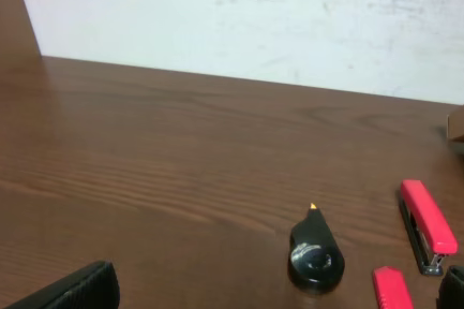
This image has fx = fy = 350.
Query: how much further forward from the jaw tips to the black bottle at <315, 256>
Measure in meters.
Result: 0.145 m in the pointing direction.
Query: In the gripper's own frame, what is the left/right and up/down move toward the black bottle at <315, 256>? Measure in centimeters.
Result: Go 3.2 cm right and 12.0 cm down.
